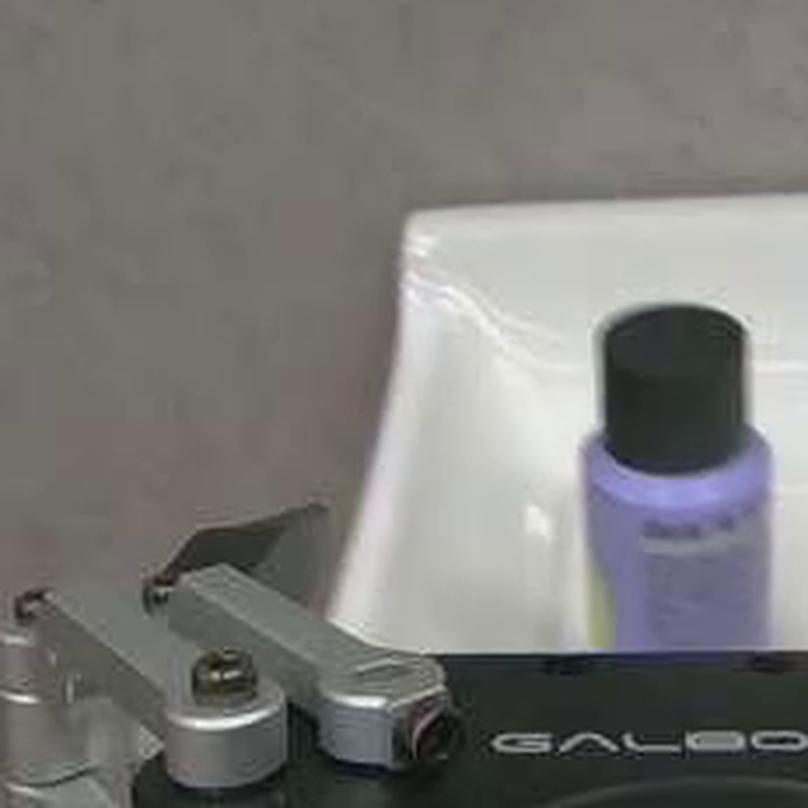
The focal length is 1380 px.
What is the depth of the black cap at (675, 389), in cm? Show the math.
Actual size ≈ 3.7 cm
Opposite edges: (675, 306), (675, 473)
Apparent size = 473 - 306 = 167 px
Distance from the camera = focal length * actual size / apparent size = 1380 * 3.7 / 167 = 30.6 cm
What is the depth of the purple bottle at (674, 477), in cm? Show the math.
Actual size ≈ 4.2 cm
Opposite edges: (585, 477), (771, 477)
Apparent size = 771 - 585 = 186 px
Distance from the camera = focal length * actual size / apparent size = 1380 * 4.2 / 186 = 31.2 cm
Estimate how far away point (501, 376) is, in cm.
46.5
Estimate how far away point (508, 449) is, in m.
0.450
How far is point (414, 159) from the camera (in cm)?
50.3
